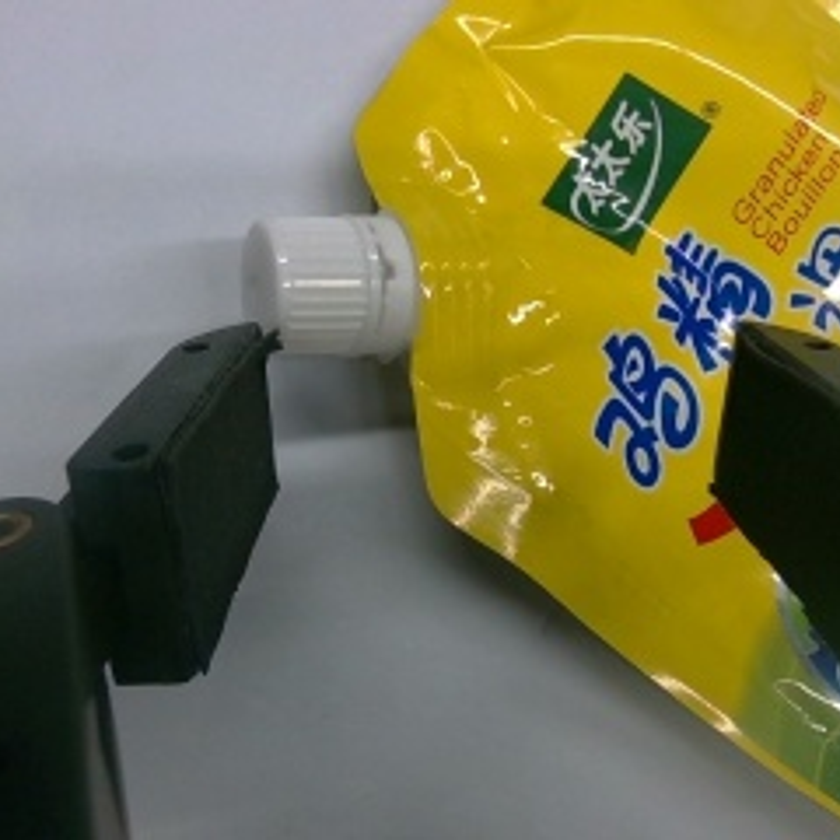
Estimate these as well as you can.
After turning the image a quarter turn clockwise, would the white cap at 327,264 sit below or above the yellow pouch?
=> above
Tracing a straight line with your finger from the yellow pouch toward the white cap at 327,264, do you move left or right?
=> left
